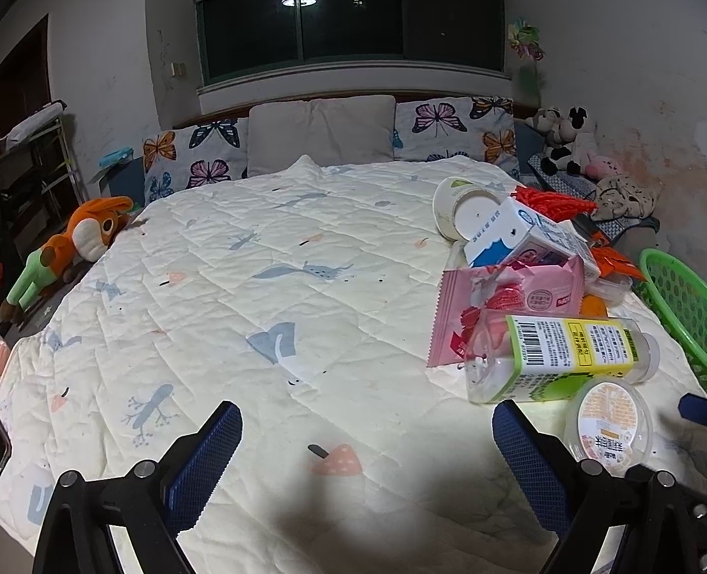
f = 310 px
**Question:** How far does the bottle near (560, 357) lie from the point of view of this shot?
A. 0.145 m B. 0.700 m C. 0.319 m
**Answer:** A

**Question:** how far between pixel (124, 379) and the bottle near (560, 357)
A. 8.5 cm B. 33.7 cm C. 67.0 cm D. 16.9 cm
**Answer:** B

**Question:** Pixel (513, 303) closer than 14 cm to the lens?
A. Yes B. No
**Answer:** B

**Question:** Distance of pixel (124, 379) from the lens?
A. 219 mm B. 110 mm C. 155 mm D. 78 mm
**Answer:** A

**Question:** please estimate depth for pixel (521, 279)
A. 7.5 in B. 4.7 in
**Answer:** A

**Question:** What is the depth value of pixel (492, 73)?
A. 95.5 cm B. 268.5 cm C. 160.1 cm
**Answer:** C

